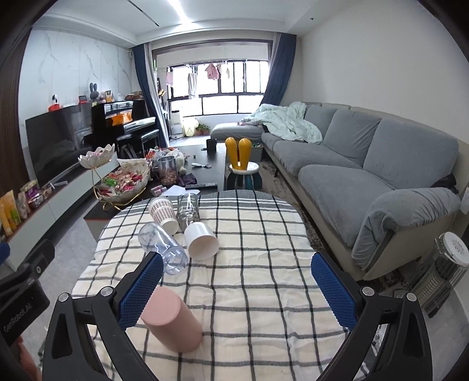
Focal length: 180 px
Would a stick that only spans the distance from the camera to the pink cup near <171, 317> be long enough to touch the patterned paper cup near <164, 213> from the camera?
1. yes
2. no
2
If a grasp were aimed at the exact centre of this view, on which side of the gripper would the patterned paper cup near <164, 213> be, right or left?
1. right
2. left
2
